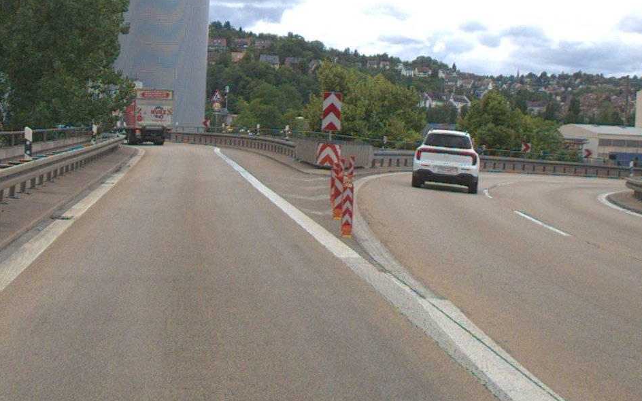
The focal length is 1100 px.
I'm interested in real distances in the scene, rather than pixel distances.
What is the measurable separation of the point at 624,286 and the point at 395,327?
4362 mm

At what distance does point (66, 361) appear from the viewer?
7.01 metres

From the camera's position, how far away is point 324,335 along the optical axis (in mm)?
8182

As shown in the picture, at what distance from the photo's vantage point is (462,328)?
8.58 metres

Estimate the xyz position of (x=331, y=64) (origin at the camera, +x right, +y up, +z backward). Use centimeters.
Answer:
(62, 757, -6436)

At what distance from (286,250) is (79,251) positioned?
252 centimetres

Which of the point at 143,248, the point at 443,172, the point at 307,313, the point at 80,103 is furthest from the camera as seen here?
the point at 80,103

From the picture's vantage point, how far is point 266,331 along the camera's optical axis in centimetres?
815

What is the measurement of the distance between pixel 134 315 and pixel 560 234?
450 inches

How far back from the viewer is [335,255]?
1302cm

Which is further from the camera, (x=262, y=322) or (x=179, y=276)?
(x=179, y=276)

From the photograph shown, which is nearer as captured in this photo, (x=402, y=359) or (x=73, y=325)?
(x=402, y=359)

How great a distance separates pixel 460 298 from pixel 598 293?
185 cm

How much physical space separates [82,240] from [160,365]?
7198 mm

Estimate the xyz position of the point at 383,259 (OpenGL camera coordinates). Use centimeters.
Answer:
(71, -64, -1277)

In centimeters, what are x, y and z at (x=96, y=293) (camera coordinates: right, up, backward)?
(-199, -79, -965)

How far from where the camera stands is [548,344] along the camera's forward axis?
8.16 m

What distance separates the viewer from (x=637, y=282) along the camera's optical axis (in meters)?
12.4

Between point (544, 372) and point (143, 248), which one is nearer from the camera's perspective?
point (544, 372)

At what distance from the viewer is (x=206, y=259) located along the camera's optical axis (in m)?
12.3

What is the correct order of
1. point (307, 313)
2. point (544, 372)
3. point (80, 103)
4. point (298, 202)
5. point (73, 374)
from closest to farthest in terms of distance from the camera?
point (73, 374) → point (544, 372) → point (307, 313) → point (298, 202) → point (80, 103)

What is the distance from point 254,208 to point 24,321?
11573 mm

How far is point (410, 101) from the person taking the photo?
64.3 meters
